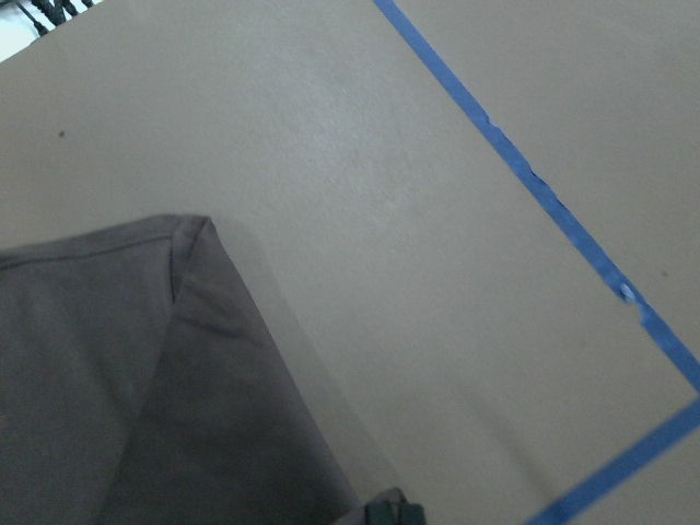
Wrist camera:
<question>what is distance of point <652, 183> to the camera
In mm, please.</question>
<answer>271 millimetres.</answer>
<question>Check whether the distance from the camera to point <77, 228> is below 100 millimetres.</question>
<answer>No.</answer>
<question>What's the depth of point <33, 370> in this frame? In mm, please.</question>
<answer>274 millimetres.</answer>
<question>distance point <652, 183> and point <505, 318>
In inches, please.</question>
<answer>4.3 inches.</answer>
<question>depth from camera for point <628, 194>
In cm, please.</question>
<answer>27.1 centimetres.</answer>
